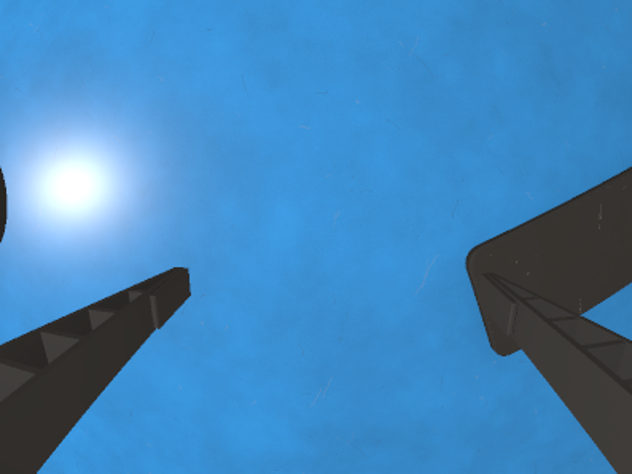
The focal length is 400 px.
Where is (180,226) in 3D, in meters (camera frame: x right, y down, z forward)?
(-0.074, -0.005, 0.210)

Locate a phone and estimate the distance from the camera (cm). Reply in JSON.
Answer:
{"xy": [578, 248], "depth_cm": 20.2}

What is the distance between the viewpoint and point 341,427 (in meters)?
0.23

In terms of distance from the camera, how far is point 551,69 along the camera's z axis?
0.19m

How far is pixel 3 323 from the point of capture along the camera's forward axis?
22.5 centimetres

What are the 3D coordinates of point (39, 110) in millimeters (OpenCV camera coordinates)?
(-174, -75, 199)

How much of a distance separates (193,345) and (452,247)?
0.16 metres

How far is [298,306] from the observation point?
0.22 metres

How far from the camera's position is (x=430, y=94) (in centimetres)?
19.7

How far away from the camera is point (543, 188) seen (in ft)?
0.67

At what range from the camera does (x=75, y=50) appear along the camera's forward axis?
0.633 feet

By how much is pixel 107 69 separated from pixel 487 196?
0.753 feet

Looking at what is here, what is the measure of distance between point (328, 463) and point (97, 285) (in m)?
0.18

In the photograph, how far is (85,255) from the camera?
0.703 ft
